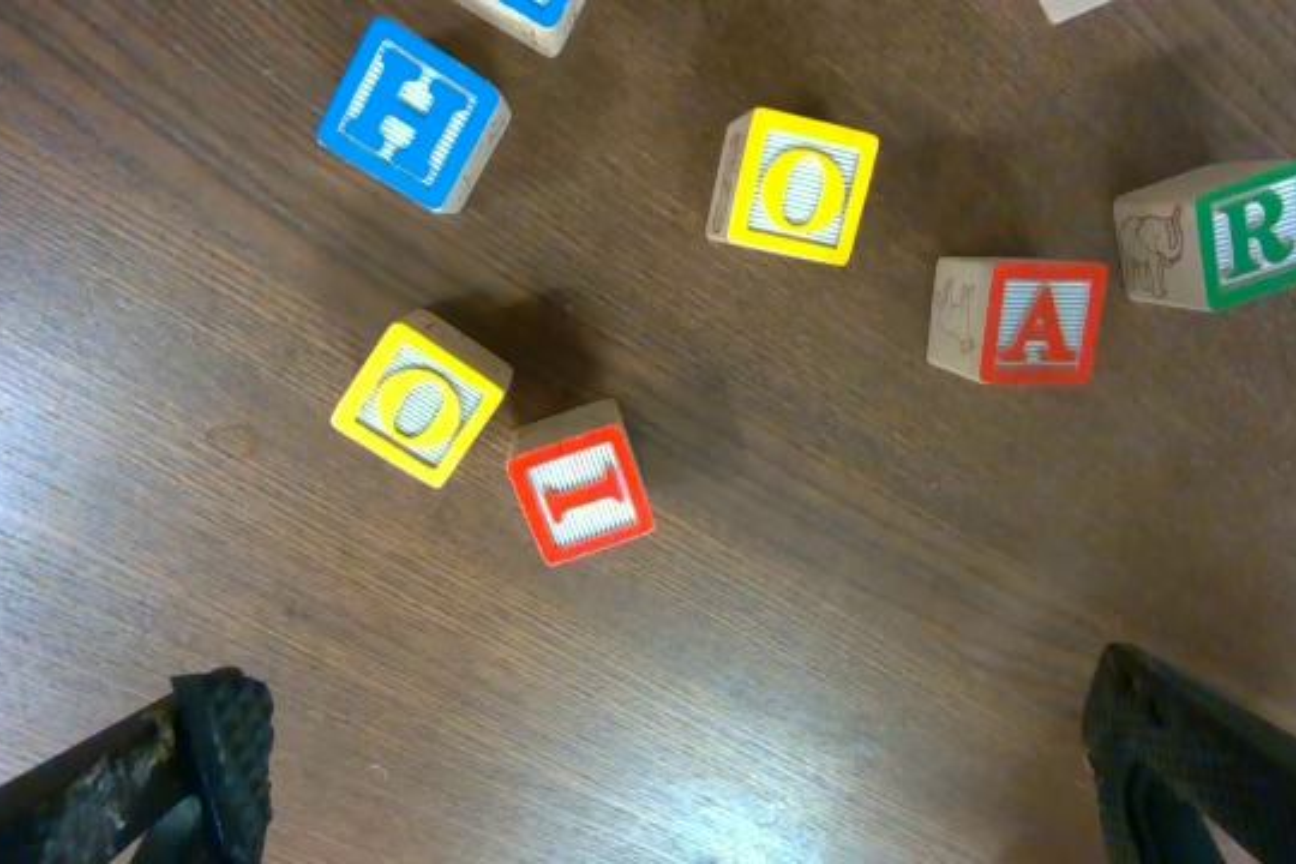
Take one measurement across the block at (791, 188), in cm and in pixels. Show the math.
True size ≈ 3.0 cm
Edges: (777, 254), (807, 118)
Size in the image = √((807 − 777)² + (254 − 118)²) = 139 px
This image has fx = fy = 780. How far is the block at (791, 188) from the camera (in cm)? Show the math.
Distance from the camera = focal length × true size / size in the image = 780 × 3.0 / 139 = 16.8 cm
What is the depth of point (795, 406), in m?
0.222
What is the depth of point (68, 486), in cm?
20.9
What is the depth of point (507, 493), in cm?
22.1
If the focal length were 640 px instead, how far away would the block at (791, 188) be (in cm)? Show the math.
Distance from the camera = focal length × true size / size in the image = 640 × 3.0 / 139 = 13.8 cm
